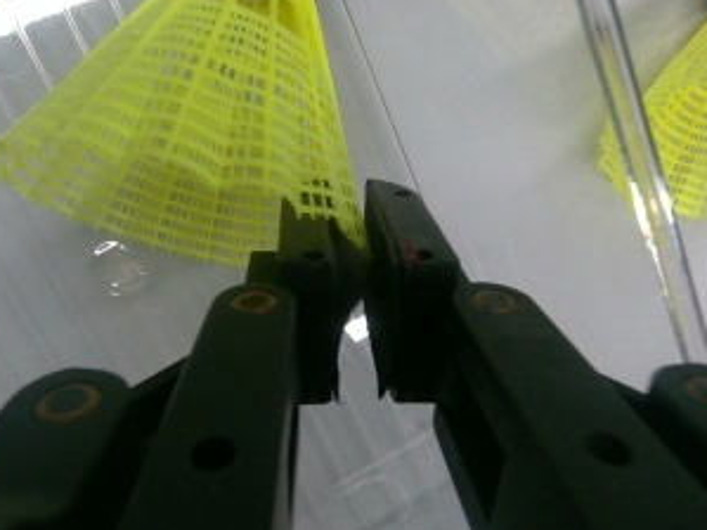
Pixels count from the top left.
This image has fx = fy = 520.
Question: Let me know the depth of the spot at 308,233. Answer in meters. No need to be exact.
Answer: 0.09

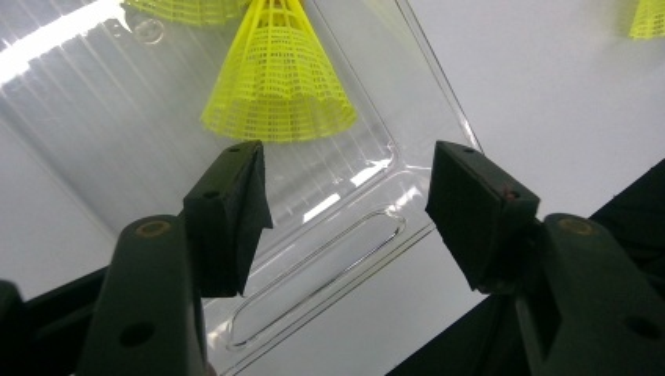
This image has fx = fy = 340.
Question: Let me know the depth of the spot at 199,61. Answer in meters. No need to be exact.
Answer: 0.17

